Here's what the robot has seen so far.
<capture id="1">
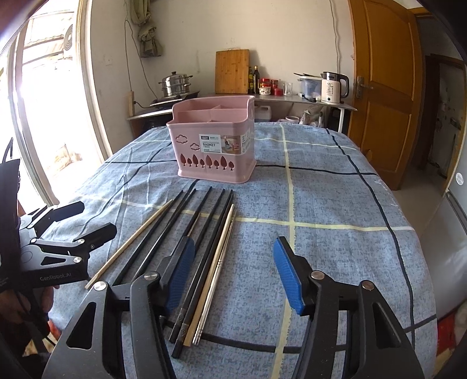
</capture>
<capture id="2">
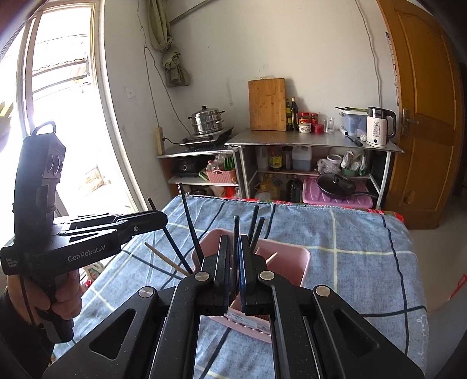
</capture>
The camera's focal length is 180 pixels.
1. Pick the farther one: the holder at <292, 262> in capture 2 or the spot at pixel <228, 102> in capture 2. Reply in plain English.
The spot at pixel <228, 102> in capture 2, by depth.
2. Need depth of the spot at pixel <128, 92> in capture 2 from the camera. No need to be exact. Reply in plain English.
Roughly 102cm from the viewpoint.
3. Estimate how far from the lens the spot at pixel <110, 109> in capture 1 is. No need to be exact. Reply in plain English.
Depth: 108cm.
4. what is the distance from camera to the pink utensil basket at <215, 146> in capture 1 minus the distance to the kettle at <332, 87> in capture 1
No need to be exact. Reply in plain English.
That's about -61cm.
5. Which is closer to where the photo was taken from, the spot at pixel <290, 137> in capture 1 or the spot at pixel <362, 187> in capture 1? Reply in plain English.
The spot at pixel <362, 187> in capture 1 is closer to the camera.
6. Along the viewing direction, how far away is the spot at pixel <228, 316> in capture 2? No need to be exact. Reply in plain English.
That's 21cm.
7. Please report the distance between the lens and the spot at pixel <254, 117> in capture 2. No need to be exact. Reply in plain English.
That's 137cm.
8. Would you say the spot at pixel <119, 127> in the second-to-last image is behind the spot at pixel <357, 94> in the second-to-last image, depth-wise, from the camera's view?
yep
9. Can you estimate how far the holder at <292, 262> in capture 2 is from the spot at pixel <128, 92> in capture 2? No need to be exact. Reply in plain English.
146cm or so.
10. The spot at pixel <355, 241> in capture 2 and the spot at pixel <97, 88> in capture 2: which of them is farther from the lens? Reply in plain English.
The more distant is the spot at pixel <97, 88> in capture 2.
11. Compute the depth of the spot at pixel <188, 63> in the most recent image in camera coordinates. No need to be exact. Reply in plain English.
It's 132cm away.
